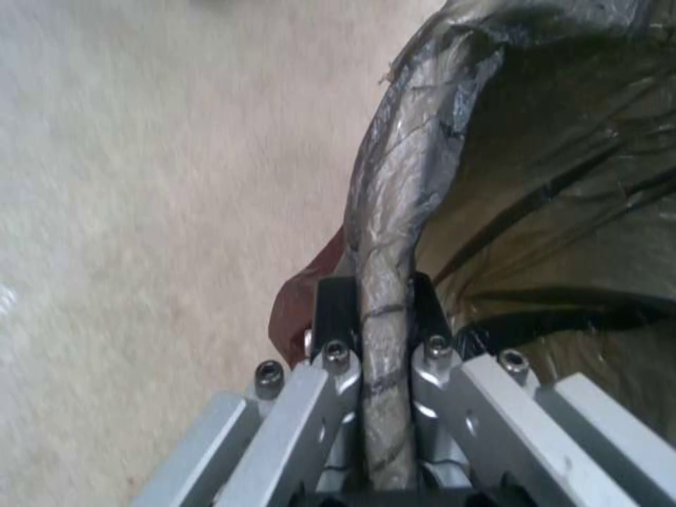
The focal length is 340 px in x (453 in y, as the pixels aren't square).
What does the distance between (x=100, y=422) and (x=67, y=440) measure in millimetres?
21

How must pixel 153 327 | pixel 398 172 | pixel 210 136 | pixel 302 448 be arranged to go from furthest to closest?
pixel 210 136 → pixel 153 327 → pixel 398 172 → pixel 302 448

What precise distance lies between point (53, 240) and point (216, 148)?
16.1 centimetres

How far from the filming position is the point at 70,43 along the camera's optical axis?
35.9 cm

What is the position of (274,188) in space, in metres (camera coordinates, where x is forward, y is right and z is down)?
(0.386, -0.069, -0.059)

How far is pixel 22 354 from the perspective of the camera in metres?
0.260

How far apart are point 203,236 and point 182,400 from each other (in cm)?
11.9

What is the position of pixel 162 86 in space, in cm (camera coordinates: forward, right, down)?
(38.1, -19.4, -14.4)

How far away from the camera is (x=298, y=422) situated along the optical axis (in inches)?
3.10

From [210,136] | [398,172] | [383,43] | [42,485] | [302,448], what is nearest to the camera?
[302,448]

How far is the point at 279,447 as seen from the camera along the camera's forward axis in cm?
7.4

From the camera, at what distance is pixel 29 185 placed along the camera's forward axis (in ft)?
0.982

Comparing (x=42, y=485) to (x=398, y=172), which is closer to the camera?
(x=398, y=172)

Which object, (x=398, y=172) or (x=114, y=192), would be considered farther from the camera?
(x=114, y=192)

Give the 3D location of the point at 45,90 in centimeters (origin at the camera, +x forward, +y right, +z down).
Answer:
(33.3, -28.3, -12.3)

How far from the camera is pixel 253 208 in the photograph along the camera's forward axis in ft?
1.212

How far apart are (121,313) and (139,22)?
0.267 m

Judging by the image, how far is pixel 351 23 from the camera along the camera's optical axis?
1.724 feet

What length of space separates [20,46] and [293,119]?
10.88 inches

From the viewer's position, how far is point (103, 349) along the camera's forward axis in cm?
28.0

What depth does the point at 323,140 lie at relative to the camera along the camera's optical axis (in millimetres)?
434

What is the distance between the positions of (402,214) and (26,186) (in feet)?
1.138

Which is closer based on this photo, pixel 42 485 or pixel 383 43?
pixel 42 485
